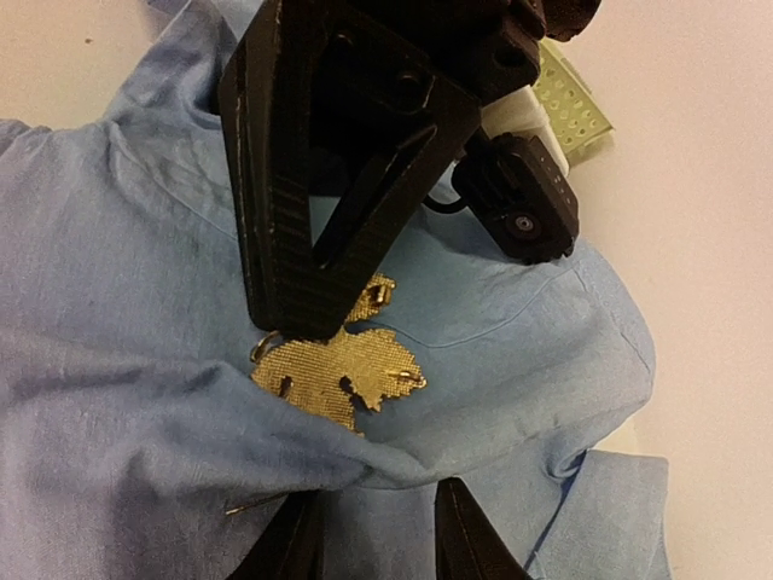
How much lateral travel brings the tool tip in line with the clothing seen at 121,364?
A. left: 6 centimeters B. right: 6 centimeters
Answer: A
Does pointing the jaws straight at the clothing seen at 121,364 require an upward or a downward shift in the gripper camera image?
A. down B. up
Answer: B
